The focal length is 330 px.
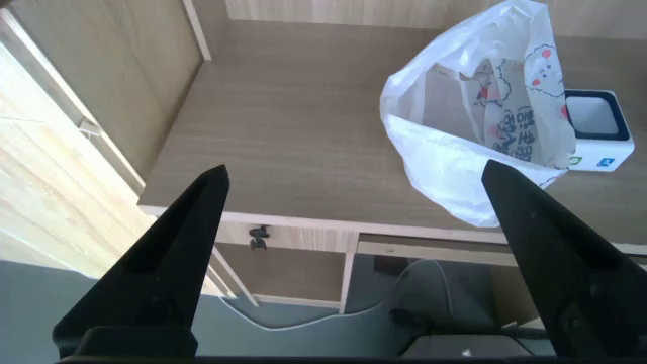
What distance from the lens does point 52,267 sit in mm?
1181

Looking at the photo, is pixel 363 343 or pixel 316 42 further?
pixel 363 343

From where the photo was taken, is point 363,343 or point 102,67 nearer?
point 102,67

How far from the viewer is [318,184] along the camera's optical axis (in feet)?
1.61

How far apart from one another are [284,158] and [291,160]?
0.01m

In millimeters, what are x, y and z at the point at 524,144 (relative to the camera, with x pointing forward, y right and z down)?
(503, 307, -67)

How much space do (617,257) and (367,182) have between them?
41.4 centimetres

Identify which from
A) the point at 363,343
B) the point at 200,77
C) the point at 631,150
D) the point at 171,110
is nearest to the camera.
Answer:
the point at 631,150

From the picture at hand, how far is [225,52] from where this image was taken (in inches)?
26.15

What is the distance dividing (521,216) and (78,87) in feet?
1.52

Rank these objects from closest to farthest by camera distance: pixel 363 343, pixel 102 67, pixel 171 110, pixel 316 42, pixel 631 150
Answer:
1. pixel 102 67
2. pixel 631 150
3. pixel 171 110
4. pixel 316 42
5. pixel 363 343

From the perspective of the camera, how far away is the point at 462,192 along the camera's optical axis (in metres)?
0.42

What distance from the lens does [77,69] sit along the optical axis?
1.260ft

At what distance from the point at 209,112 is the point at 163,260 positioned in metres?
0.53

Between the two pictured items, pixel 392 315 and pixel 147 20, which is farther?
pixel 392 315

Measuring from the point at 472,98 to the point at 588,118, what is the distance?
16.7 centimetres

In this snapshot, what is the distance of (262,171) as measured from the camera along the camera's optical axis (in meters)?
0.50

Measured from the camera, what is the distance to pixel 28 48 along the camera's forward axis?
33.3cm

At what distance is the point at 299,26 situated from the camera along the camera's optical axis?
0.71 metres

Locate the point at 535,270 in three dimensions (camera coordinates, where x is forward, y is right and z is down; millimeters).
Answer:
(100, 64, 24)

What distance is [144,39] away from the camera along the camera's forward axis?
0.49 meters

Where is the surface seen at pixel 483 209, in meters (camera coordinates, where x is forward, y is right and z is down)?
(0.421, 0.205, 0.027)

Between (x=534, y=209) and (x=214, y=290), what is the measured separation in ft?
3.39
